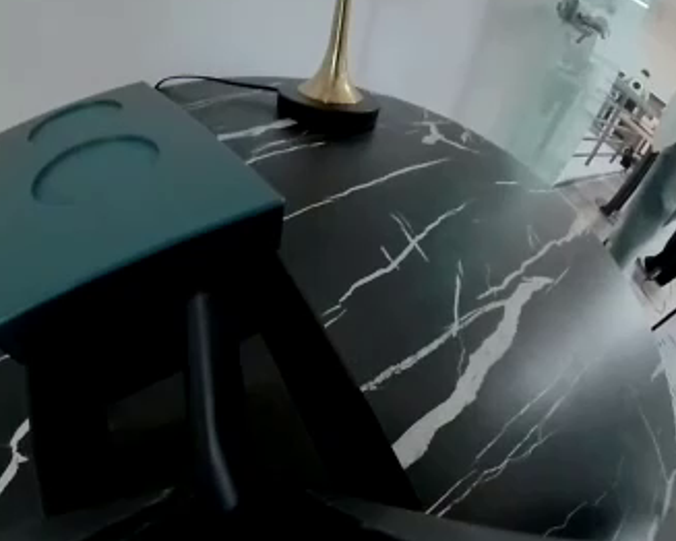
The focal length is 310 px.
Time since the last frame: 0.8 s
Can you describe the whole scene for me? A dark round-edged table with white marble-like veins fills most of the view, with a teal flat-topped object with two circular outlines on the left. A gold stem on a black base stands near the back edge with a black cord beside it. Behind the table are a pale wall and, at the right, a blurry view of the room with part of a person.
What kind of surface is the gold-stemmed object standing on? A black marble-patterned tabletop
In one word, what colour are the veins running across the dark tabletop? White
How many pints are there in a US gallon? 8 pints
Which lies at the greater depth: the point at (509, 211) or the container located at (118, 205)? The point at (509, 211) lies farther out.
Could you estimate how far the point at (11, 453) is from the camera (centimeters)? Looks like 8.0 centimetres.
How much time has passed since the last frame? 0.8 seconds
